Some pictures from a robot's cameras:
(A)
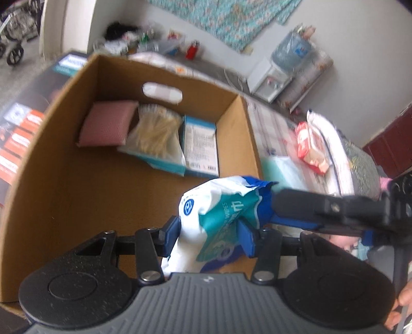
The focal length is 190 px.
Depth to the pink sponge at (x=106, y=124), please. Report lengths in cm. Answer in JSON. {"result_cm": 26.9}
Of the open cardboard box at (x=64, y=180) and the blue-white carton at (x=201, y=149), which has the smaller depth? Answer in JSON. {"result": "open cardboard box"}
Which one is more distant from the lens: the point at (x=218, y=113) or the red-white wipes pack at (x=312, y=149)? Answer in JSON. {"result": "red-white wipes pack at (x=312, y=149)"}
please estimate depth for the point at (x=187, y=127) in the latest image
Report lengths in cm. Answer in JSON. {"result_cm": 35.7}
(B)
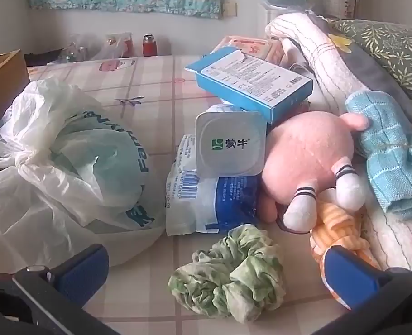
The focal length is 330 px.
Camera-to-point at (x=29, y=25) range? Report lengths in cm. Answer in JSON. {"result_cm": 181.8}
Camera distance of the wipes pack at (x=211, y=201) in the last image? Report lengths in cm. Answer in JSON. {"result_cm": 31.3}
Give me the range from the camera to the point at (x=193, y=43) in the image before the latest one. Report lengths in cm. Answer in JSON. {"result_cm": 145.7}
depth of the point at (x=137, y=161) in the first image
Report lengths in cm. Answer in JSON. {"result_cm": 31.4}
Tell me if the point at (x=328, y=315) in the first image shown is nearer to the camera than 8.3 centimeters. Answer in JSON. {"result": true}
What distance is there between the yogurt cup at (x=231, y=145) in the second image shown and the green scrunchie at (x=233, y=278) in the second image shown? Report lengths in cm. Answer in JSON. {"result_cm": 12.5}
